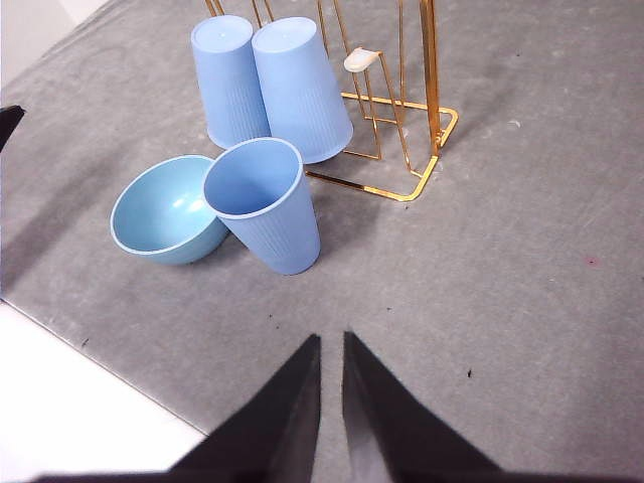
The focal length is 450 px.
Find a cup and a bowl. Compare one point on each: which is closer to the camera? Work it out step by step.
Cup: pixel (256, 185), depth ≈ 38.8 cm
Bowl: pixel (164, 223), depth ≈ 47.4 cm
Depths: 38.8 < 47.4
Closer: cup
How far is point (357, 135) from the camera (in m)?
0.50
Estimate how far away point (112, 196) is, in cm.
54.6
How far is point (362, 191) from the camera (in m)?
0.45
